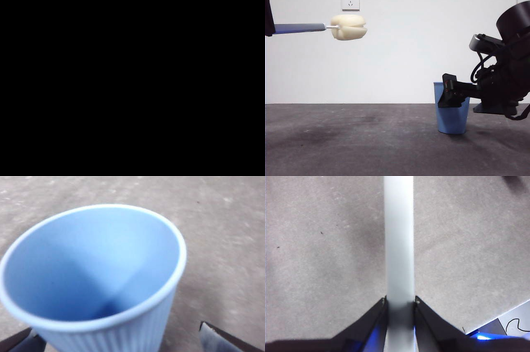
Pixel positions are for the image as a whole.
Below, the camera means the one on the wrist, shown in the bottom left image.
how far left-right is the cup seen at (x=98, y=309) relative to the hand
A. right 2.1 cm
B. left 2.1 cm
B
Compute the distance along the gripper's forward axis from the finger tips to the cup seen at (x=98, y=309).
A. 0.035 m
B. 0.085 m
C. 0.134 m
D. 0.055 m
A
